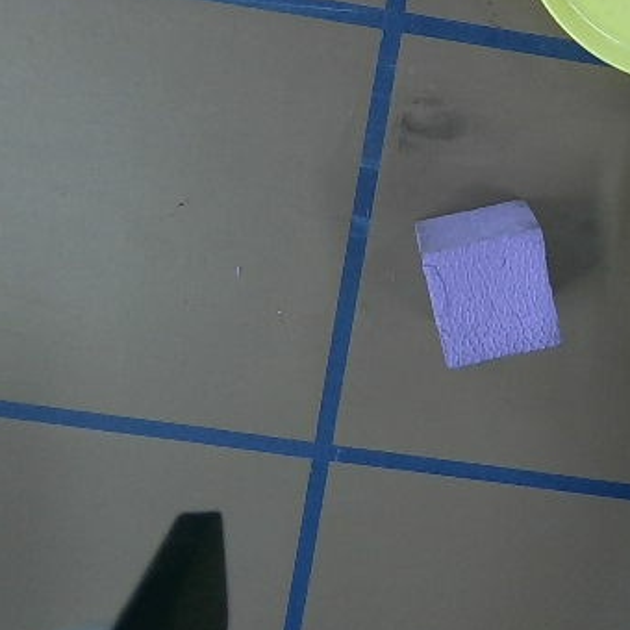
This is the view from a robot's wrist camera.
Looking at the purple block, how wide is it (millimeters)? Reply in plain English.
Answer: To grasp the purple block, the gripper must open about 54 millimetres.
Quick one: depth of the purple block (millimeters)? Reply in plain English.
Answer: From where the picture was taken, the purple block is about 389 millimetres away.
